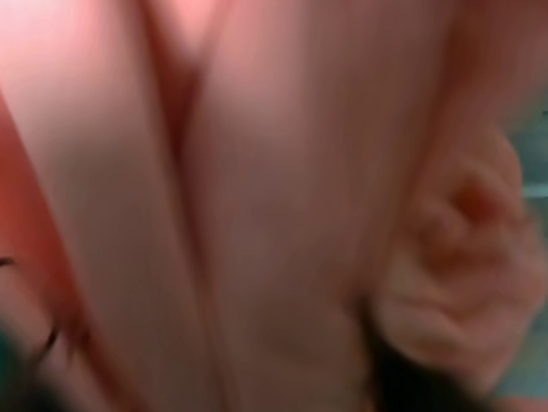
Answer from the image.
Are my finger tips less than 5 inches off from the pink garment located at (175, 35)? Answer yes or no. Yes.
